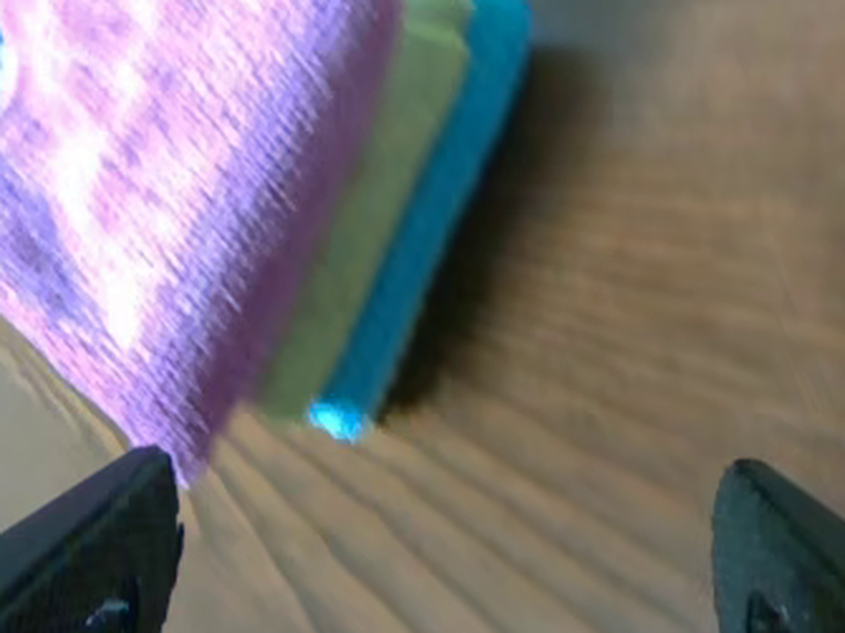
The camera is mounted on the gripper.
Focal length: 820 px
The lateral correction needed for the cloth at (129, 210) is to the left.
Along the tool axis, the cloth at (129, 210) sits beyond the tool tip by 100 millimetres.
